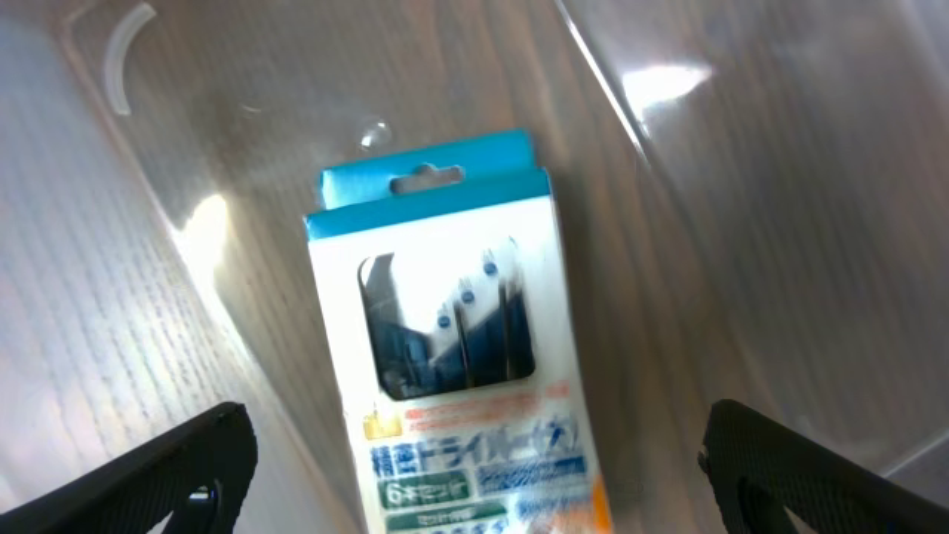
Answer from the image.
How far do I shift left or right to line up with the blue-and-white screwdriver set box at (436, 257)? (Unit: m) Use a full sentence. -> For the fingers to line up with the blue-and-white screwdriver set box at (436, 257), the hand should shift 0.01 m to the left.
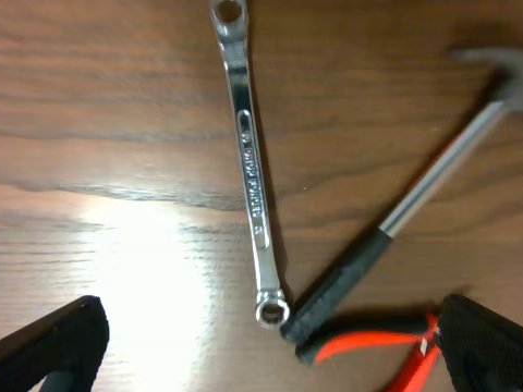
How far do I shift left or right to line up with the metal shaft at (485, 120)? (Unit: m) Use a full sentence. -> For the fingers to line up with the metal shaft at (485, 120), the hand should shift 0.10 m to the right.
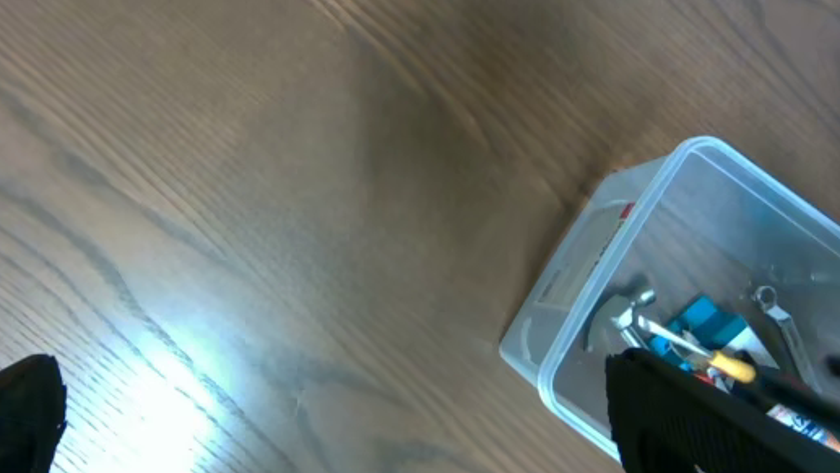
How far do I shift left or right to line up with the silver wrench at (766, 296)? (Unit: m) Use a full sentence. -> For the fingers to line up with the silver wrench at (766, 296), the hand should shift 0.32 m to the right.
